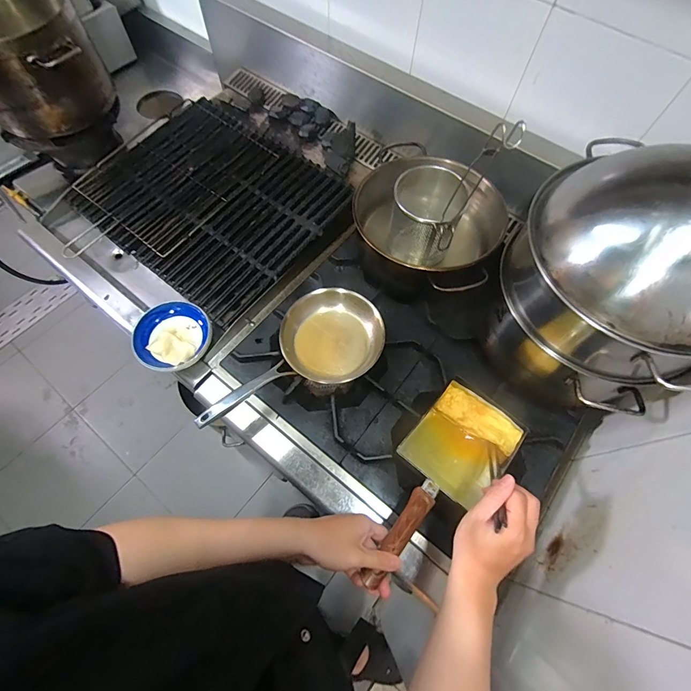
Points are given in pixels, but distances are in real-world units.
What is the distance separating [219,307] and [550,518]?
752 millimetres

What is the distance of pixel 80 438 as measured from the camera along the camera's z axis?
5.035ft

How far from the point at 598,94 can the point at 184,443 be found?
1679mm

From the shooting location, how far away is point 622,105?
0.67 meters

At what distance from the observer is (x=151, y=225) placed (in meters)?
0.88

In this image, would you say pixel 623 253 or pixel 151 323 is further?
pixel 151 323

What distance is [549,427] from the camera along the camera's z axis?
681 millimetres

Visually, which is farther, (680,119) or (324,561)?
(680,119)

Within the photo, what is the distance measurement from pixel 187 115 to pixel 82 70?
309 mm

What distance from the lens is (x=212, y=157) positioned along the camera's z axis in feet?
3.16

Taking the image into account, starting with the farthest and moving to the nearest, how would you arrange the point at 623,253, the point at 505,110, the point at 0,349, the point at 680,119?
the point at 0,349 > the point at 505,110 > the point at 680,119 > the point at 623,253

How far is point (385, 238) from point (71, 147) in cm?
102.0

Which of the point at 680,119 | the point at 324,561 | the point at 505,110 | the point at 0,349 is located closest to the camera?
the point at 324,561

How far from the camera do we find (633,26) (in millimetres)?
598

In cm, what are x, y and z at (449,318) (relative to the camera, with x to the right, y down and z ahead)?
(21.3, -5.4, 75.1)

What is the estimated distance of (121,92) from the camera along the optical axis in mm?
1397

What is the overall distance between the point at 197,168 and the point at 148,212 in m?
0.18

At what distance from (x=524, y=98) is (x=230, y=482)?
160.9 centimetres

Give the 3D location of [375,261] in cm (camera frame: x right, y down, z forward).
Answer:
(6.1, -17.2, 74.5)

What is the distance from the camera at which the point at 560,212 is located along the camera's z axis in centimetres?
51.2

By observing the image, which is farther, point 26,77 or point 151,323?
point 26,77

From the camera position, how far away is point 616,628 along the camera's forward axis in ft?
1.24

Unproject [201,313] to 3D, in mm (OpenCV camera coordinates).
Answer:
(-287, -63, 726)
